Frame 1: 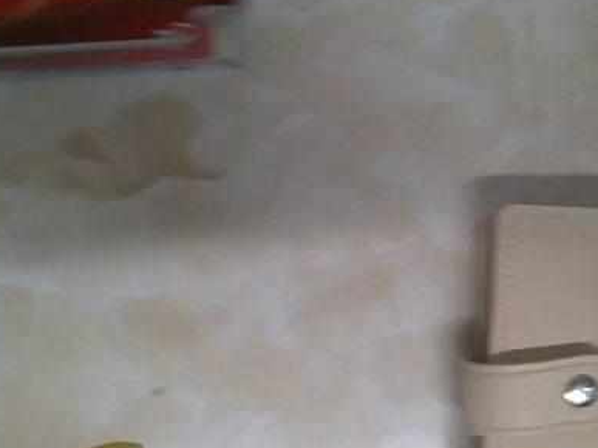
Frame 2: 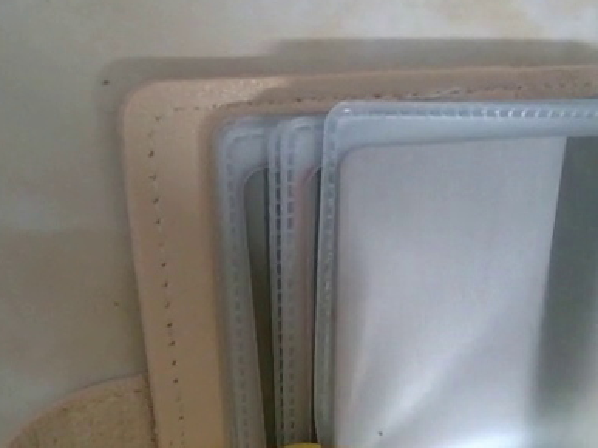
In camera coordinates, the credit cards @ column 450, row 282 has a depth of 9.3 centimeters.
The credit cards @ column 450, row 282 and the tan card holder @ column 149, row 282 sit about 4.5 centimeters from each other.
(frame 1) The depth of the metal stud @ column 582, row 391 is 17.0 centimeters.
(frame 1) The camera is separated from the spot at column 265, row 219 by 18.1 centimeters.
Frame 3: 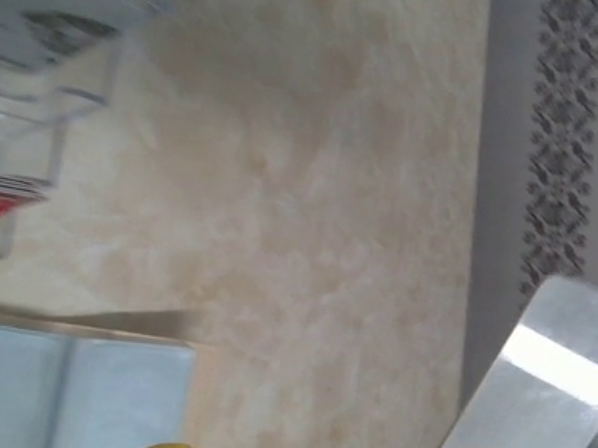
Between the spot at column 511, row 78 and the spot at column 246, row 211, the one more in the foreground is the spot at column 246, row 211.
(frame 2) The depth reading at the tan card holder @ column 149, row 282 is 8.3 centimeters.
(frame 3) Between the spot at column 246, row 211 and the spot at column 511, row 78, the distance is 50.5 centimeters.
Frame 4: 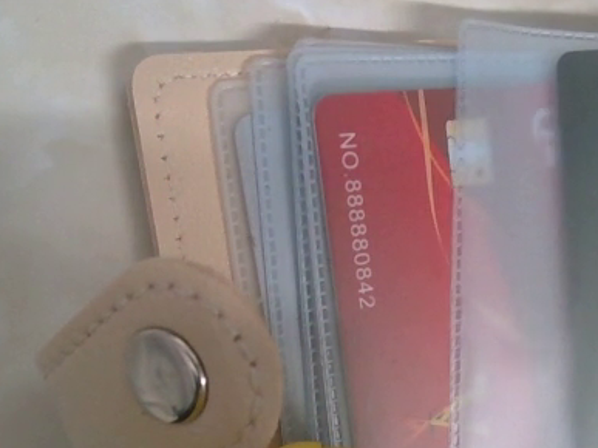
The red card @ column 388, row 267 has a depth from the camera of 9.5 centimeters.
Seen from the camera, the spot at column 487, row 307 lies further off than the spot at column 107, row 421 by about 2.6 centimeters.
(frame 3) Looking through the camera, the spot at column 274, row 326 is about 37.8 centimeters away.
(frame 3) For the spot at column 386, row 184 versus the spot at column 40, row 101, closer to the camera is the spot at column 40, row 101.
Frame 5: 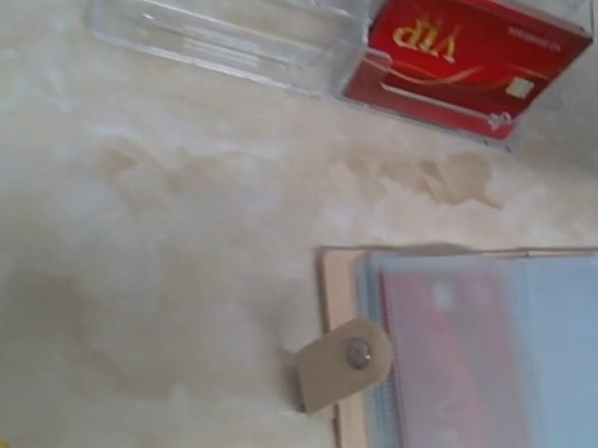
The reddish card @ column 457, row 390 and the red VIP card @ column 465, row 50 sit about 13.7 centimeters from each other.
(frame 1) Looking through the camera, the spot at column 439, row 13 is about 18.3 centimeters away.
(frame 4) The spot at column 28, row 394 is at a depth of 8.4 centimeters.
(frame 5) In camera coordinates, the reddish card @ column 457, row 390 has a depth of 22.9 centimeters.
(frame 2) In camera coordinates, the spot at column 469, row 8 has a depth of 9.1 centimeters.
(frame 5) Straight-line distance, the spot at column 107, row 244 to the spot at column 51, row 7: 9.2 centimeters.
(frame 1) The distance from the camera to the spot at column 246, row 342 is 18.1 centimeters.
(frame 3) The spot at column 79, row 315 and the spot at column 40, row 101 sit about 9.0 centimeters from each other.
